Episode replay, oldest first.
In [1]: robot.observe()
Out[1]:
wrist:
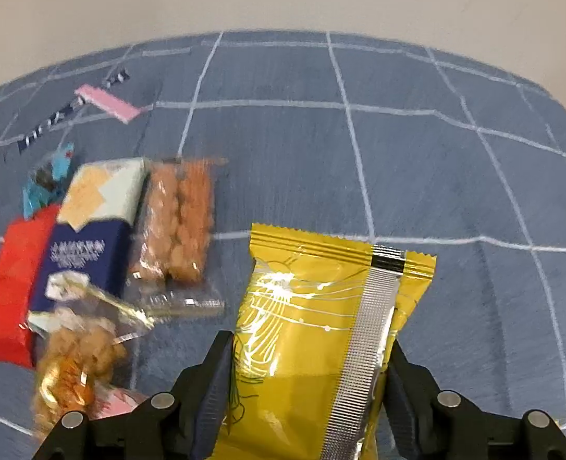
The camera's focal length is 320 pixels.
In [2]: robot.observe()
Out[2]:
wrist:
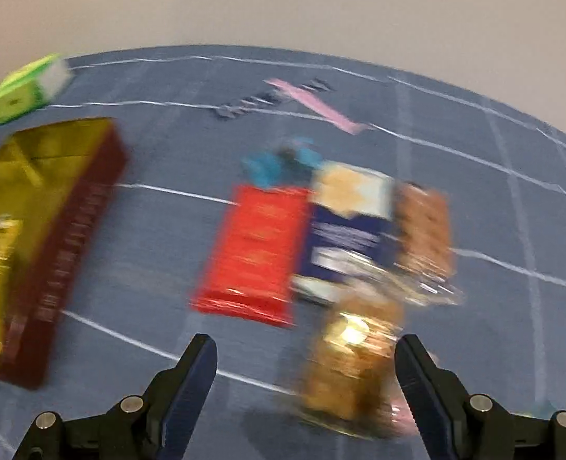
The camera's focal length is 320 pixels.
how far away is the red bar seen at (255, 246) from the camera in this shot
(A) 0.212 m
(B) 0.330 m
(A)
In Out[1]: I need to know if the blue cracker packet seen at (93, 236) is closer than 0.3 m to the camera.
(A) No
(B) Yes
(B)
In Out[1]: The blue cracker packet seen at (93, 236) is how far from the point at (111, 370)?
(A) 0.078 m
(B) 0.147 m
(A)
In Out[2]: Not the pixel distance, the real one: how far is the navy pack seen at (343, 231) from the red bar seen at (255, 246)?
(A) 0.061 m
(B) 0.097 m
(A)
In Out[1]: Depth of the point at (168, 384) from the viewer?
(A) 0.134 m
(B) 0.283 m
(A)
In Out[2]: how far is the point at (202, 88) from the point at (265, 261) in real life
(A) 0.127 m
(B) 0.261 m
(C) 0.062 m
(B)
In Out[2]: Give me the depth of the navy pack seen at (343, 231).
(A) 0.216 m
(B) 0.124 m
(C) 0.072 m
(A)
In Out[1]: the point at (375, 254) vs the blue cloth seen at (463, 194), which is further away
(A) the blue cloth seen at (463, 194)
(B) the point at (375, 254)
(A)
